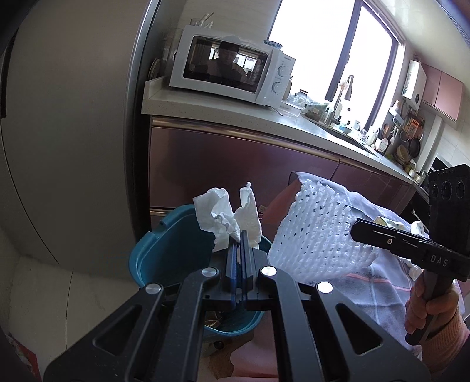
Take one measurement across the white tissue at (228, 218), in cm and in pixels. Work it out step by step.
Real size ≈ 4.2 cm
Opposite edges: (199, 225), (257, 213)
Size in pixels = √((257 - 199)² + (225 - 213)²) = 59 px
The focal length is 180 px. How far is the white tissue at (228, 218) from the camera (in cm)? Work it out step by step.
Distance from the camera = focal length × real size / size in pixels = 180 × 4.2 / 59 = 12.8 cm
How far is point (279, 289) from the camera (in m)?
0.066
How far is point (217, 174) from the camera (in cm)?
56.3
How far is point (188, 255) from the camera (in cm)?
35.5
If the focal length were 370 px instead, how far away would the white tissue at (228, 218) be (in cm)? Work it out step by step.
Distance from the camera = focal length × real size / size in pixels = 370 × 4.2 / 59 = 26.3 cm
